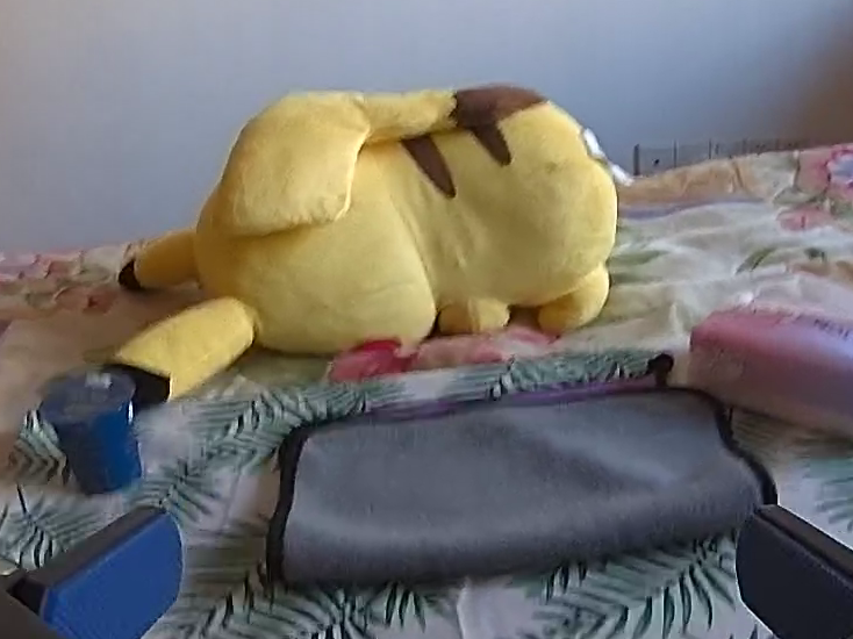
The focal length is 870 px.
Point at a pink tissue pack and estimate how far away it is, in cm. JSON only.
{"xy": [801, 375], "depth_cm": 55.1}
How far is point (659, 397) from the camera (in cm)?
60.1
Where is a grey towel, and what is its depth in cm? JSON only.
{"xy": [516, 492], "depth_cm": 50.6}
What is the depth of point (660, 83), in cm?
174.4
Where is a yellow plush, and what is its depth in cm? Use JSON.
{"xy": [423, 224], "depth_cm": 74.1}
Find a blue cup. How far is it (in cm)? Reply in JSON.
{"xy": [94, 433], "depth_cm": 51.8}
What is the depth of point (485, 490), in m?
0.512
